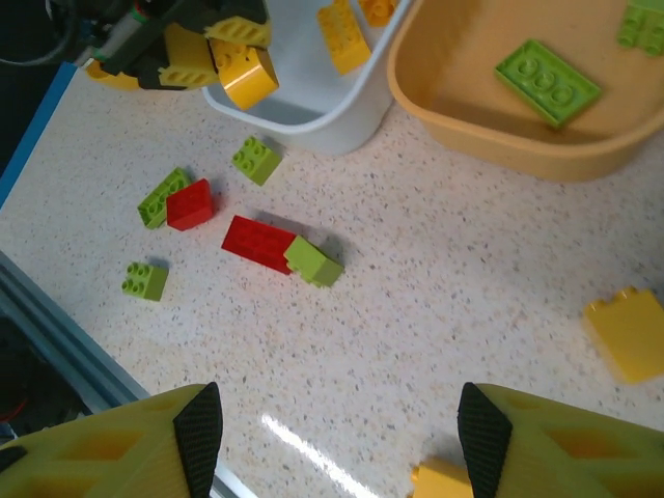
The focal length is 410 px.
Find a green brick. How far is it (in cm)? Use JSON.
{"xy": [314, 267], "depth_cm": 28.7}
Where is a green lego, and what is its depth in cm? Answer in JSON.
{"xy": [545, 82], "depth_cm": 27.0}
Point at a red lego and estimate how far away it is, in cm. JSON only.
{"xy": [261, 243], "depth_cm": 32.6}
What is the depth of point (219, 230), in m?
0.38
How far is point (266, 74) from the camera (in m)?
0.25
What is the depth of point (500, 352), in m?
0.25
